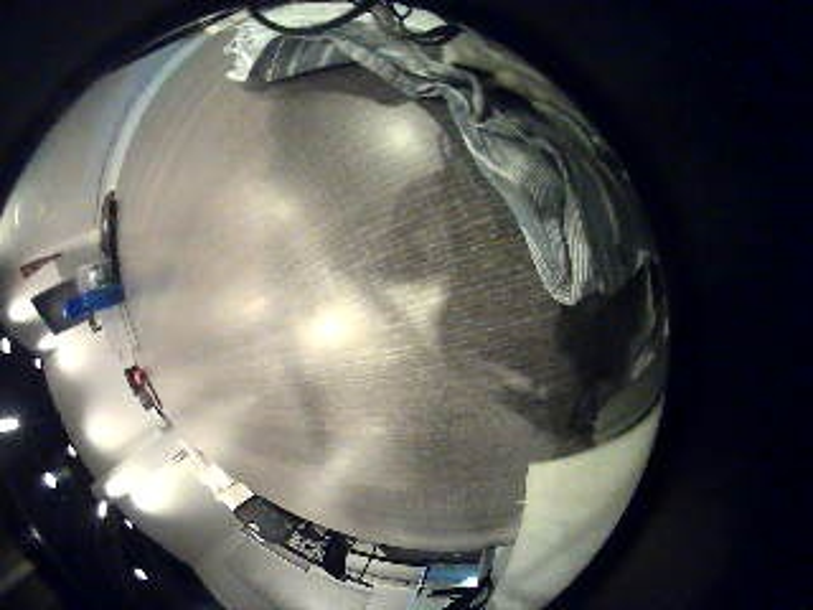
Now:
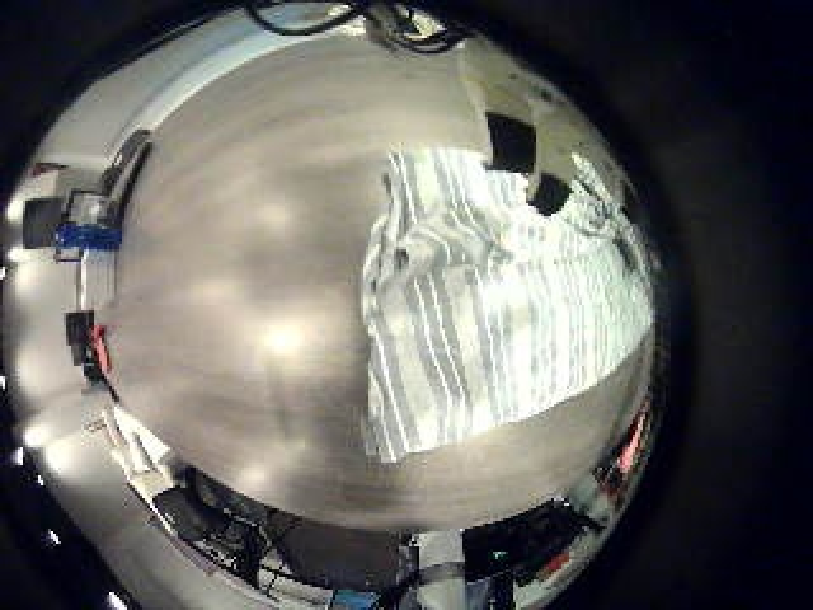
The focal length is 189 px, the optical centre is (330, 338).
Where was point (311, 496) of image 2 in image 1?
[345, 519]
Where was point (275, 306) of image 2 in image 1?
[201, 289]
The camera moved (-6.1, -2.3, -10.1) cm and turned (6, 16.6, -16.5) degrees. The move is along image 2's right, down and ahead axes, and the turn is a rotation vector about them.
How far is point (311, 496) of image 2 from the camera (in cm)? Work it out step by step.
Same point in image 1: (345, 519)
Lens distortion: too large to triangulate
Depth: about 23.6 cm
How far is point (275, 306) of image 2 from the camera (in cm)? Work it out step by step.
Same point in image 1: (201, 289)
Lens distortion: too large to triangulate
Depth: about 20.4 cm
